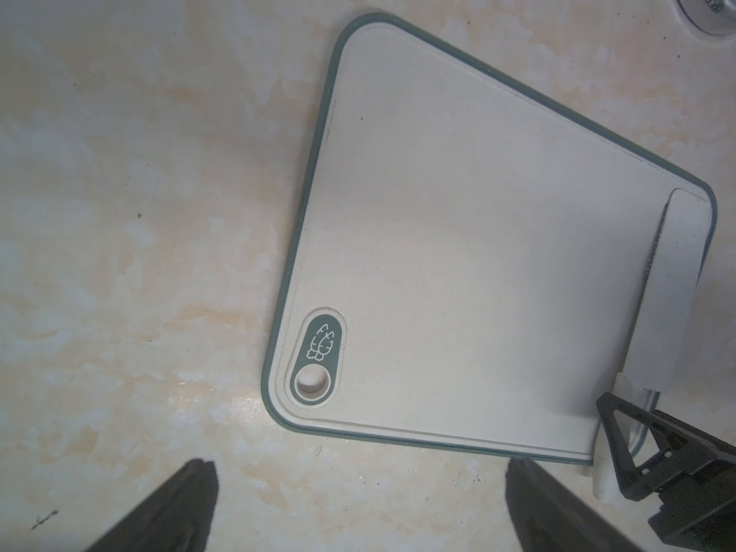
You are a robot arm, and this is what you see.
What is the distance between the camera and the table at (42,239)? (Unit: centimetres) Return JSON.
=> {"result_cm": 16.6}
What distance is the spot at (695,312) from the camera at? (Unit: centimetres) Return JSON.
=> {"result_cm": 35.5}
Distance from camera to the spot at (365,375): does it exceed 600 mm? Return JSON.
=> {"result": false}
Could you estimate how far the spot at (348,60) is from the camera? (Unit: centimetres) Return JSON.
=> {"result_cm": 21.0}
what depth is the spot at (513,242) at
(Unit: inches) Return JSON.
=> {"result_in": 10.6}
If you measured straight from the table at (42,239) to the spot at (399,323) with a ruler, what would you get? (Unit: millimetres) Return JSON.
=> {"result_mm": 235}
